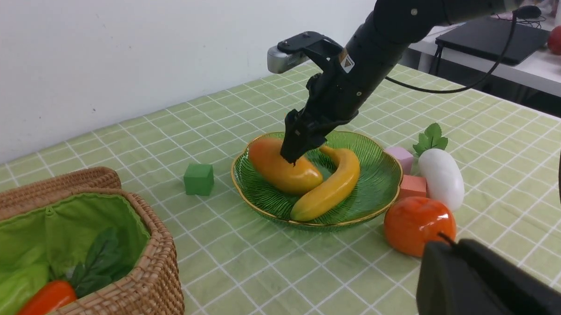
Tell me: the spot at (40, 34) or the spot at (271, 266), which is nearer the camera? It's the spot at (271, 266).
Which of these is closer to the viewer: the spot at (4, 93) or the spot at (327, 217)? The closer one is the spot at (327, 217).
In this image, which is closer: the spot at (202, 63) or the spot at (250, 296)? The spot at (250, 296) is closest.
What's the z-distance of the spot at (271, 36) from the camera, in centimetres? It's 94.5 centimeters away.
